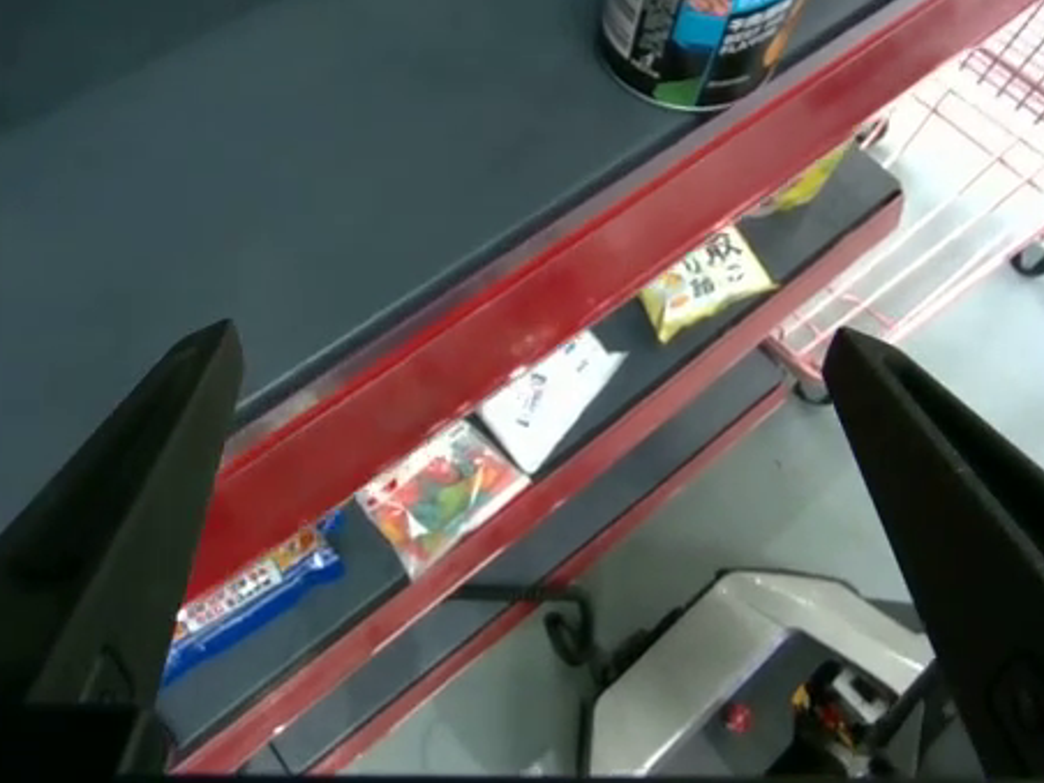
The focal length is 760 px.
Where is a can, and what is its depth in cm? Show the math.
Position in the image: (701, 15)
Edge pixels: (601, 33), (788, 33)
Span in the image = 788 - 601 = 187 px
Actual span: about 6.2 cm
Depth = focal length * actual span / span in the image = 760 * 6.2 / 187 = 25.2 cm
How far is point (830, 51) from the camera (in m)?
0.272
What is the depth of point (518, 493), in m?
0.638
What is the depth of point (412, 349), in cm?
22.8
